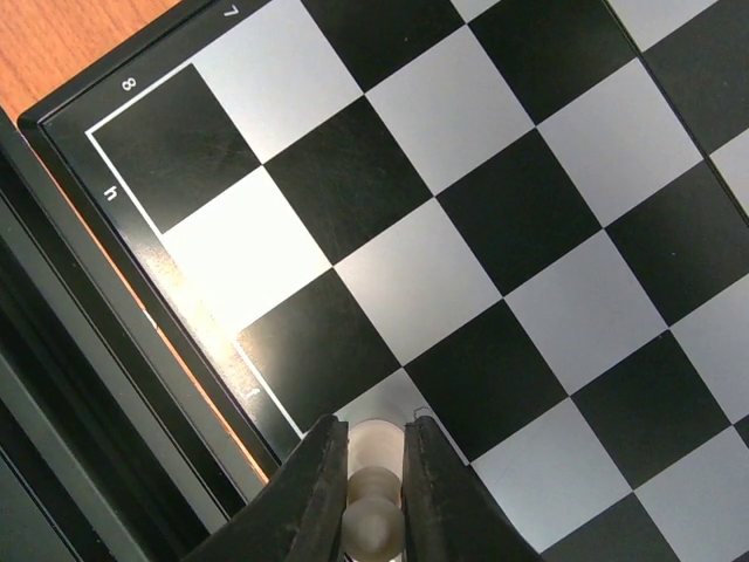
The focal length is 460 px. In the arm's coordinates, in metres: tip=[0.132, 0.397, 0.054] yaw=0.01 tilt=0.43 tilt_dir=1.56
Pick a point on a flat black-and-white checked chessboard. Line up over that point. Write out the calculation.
Flat black-and-white checked chessboard: pixel (492, 211)
Where the gripper would land: (380, 408)
Error right in the picture ≈ 0.029 m
Error up in the picture ≈ 0.051 m
Picture right, in the arm's axes = (cos(yaw), sin(yaw)) = (cos(0.01), sin(0.01)) = (1.000, 0.010)
Picture up, in the arm's axes = (-sin(yaw), cos(yaw)) = (-0.010, 1.000)
Move = error right × picture right + error up × picture up = 0.029 × (1.000, 0.010) + 0.051 × (-0.010, 1.000) = (0.028, 0.051) m
Goal = tip + move = (0.132, 0.397) + (0.028, 0.051) = (0.160, 0.448) m
Distance to move = √(0.028² + 0.051²) = 0.058 m
Lined up before moving (within 0.02 m)? 0.058 ≥ 0.02, so no
